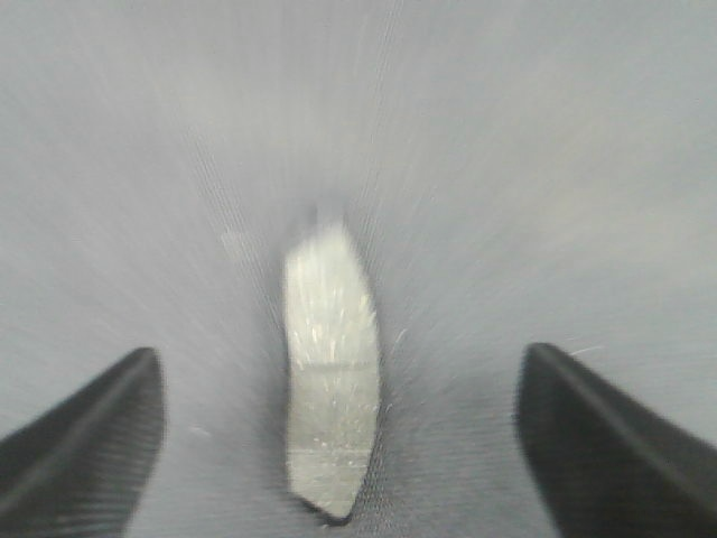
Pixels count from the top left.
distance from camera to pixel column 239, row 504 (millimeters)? About 218 millimeters.
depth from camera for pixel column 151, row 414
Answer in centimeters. About 11.0 centimeters.
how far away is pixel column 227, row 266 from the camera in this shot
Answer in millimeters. About 218 millimeters.
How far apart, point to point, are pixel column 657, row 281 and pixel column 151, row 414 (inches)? About 7.9 inches.
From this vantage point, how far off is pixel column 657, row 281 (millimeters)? About 225 millimeters.
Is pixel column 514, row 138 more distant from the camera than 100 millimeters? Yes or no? Yes.
